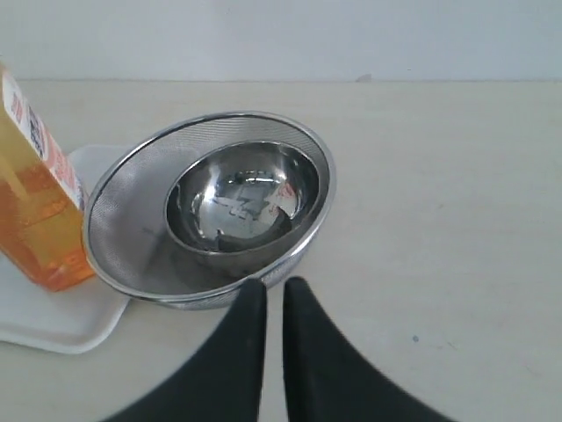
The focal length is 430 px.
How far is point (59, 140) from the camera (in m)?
0.609
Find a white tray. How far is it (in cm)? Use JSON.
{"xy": [71, 321], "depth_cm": 40.1}
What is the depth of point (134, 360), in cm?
36.4
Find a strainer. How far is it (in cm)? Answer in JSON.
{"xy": [133, 251], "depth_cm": 41.6}
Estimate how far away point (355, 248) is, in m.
0.408
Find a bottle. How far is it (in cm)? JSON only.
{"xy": [41, 193], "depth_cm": 35.6}
